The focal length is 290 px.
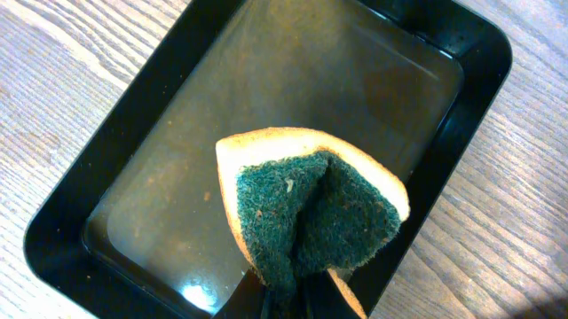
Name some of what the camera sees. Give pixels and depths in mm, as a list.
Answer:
- sponge (311, 208): 78 mm
- small rectangular tray (484, 53): 187 mm

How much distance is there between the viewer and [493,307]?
0.198 meters

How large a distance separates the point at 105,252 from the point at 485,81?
278 mm

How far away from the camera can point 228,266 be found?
0.195 meters

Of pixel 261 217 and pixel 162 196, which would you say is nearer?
pixel 261 217

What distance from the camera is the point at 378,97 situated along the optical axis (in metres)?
0.208

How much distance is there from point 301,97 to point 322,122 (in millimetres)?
24

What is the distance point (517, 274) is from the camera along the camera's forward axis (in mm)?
201

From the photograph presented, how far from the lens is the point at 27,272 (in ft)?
0.645

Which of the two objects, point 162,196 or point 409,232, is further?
point 162,196

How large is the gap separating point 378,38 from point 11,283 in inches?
12.21

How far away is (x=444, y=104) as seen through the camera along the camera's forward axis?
20.7 centimetres

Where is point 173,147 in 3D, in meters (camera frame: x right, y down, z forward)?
(-0.079, -0.009, 0.202)

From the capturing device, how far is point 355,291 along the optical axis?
0.591ft

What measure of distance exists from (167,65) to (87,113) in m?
0.078

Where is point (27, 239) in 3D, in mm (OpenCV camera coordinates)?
(-142, 44, 156)

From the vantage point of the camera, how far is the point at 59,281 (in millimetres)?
158
